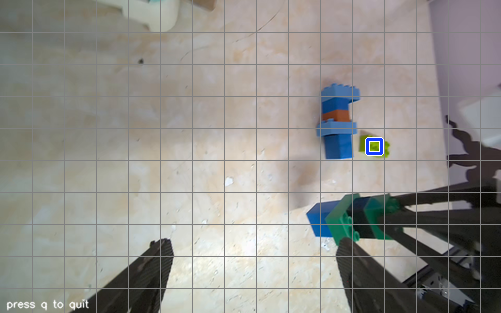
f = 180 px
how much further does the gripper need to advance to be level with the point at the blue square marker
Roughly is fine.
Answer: about 10 inches
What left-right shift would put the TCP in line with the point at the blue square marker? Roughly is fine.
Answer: right 9 inches
